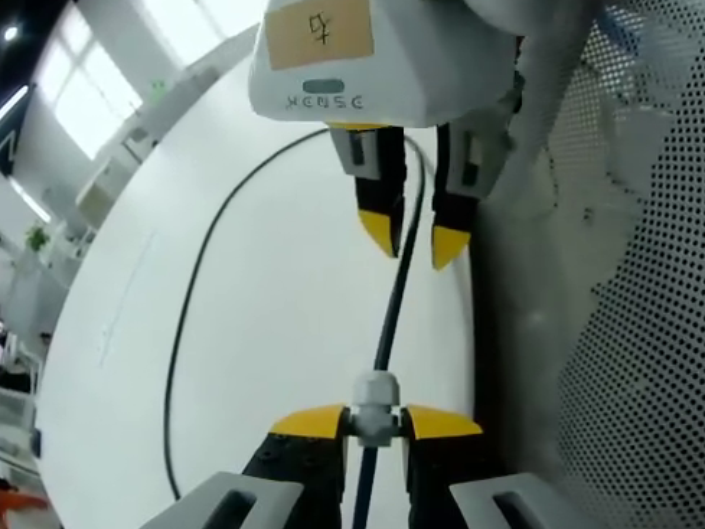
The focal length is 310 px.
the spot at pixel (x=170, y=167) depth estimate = 72.1 centimeters.
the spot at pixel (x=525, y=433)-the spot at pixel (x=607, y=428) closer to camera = The spot at pixel (x=607, y=428).
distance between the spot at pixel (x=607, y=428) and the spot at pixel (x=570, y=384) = 4.4 centimeters.
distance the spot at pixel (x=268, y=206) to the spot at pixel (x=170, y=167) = 56.3 centimeters.
